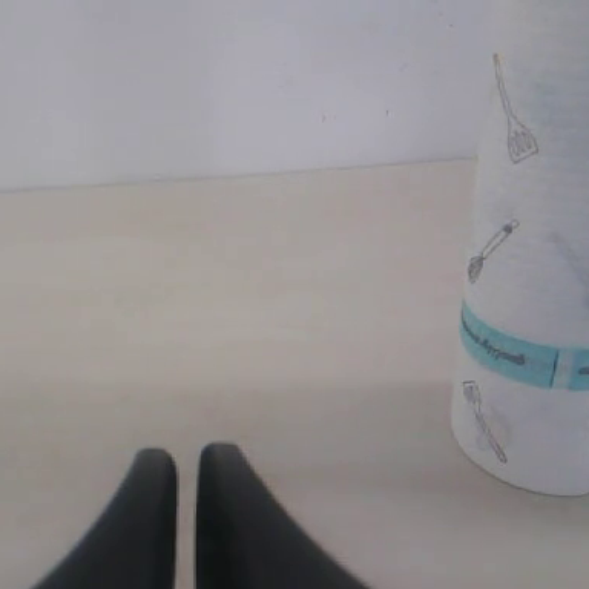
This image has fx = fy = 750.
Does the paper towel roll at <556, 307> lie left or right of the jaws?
right
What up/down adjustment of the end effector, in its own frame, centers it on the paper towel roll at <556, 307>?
down 22 mm
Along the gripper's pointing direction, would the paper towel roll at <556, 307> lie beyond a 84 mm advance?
yes
